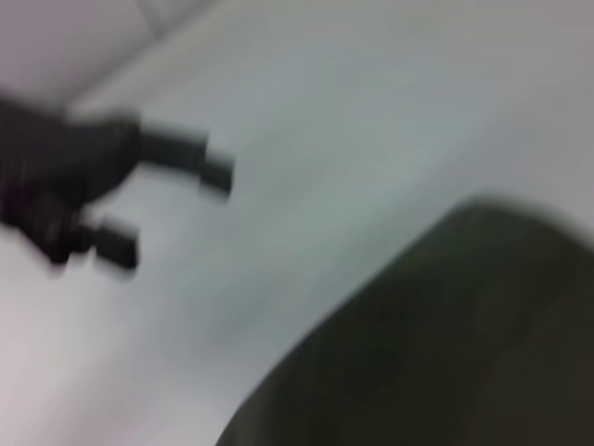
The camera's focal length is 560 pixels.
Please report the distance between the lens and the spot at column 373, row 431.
30.4cm
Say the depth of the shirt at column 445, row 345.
32.6cm
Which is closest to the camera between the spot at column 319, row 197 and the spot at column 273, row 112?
The spot at column 319, row 197
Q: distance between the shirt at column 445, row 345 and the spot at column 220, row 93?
39.3cm
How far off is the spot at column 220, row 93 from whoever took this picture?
60.9cm
